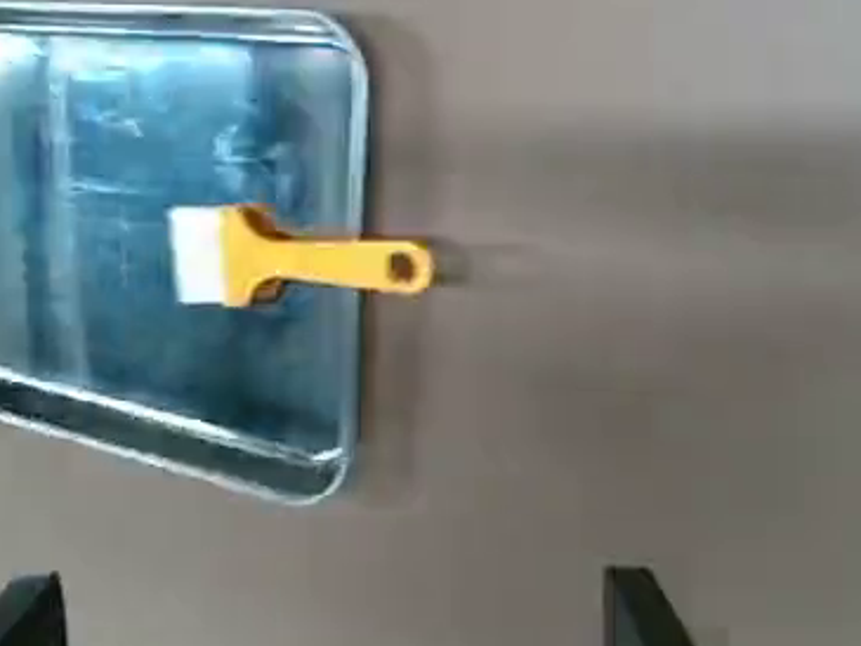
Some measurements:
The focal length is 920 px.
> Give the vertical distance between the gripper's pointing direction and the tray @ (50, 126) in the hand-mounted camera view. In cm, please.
8.3 cm up
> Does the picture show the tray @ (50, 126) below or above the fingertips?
above
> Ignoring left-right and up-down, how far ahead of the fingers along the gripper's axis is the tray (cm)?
about 29.3 cm
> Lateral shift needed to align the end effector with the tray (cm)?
15.7 cm left
